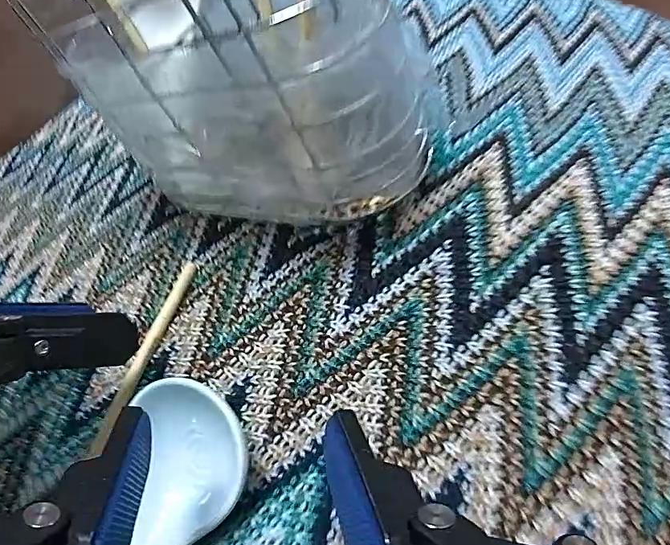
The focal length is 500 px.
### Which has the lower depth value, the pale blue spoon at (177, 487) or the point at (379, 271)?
The pale blue spoon at (177, 487) is closest.

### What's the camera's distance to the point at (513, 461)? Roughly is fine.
Its depth is about 0.13 m.

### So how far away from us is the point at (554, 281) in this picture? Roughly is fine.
Estimated at 0.16 m.

